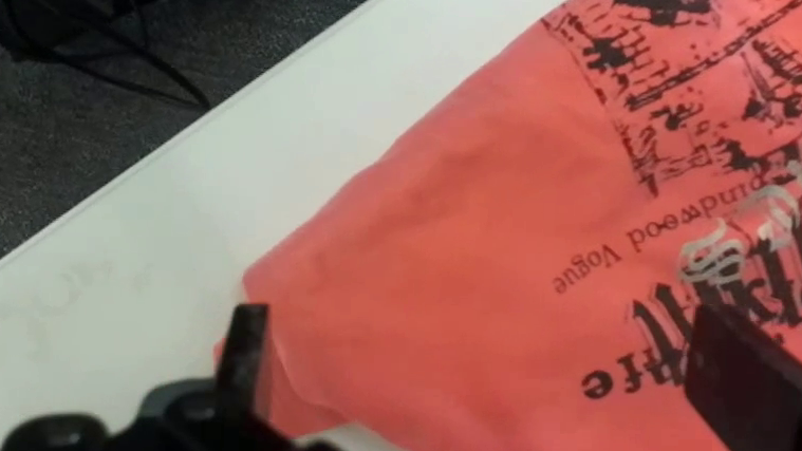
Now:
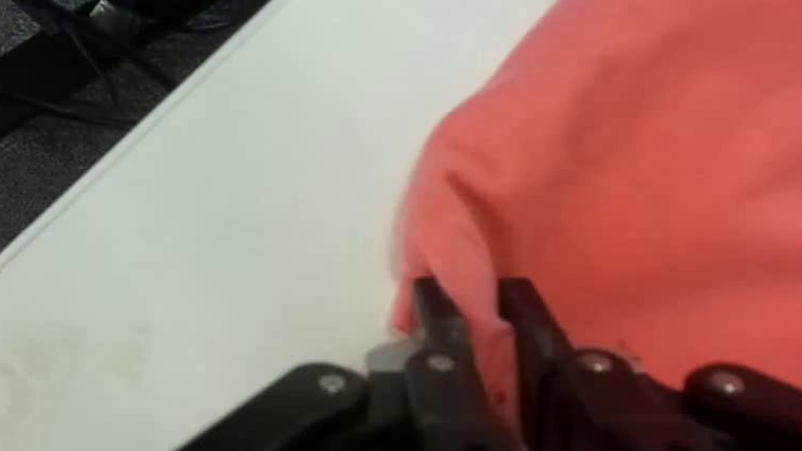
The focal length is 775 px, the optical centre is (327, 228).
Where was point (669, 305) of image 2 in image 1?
[457, 302]
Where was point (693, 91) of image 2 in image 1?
[491, 181]
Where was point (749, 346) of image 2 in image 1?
[504, 337]
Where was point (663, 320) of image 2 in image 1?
[452, 310]
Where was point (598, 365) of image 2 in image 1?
on the gripper
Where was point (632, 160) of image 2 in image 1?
[449, 215]
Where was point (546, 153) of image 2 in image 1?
[397, 205]
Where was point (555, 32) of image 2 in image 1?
[416, 133]
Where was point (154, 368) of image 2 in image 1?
[154, 290]
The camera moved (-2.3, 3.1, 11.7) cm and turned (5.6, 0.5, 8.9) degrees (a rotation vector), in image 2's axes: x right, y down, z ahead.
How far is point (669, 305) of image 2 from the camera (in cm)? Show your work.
In image 1: (457, 302)
Lens distortion: small
With the camera's turn undone = (457, 302) rotated by (-5.6, -0.5, -8.9) degrees = (468, 358)
Shift in x = 468 - 669 = -201 px
Pixels from centre = 468 - 327 = 141 px
Depth = (focal length * move right - pixels from centre * move ahead) / shift = (775 * (-2.3) - 141 * 11.7) / (-201) = (-1782.5 - 1649.7) / (-201) = -3432.2 / (-201) = 17.1 cm
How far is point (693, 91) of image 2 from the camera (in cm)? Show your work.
In image 1: (491, 181)
Lens distortion: small
With the camera's turn undone = (491, 181) rotated by (-5.6, -0.5, -8.9) degrees = (480, 232)
Shift in x = 480 - 693 = -213 px
Pixels from centre = 480 - 327 = 153 px
Depth = (focal length * move right - pixels from centre * move ahead) / shift = (775 * (-2.3) - 153 * 11.7) / (-213) = (-1782.5 - 1790.1) / (-213) = -3572.6 / (-213) = 16.8 cm
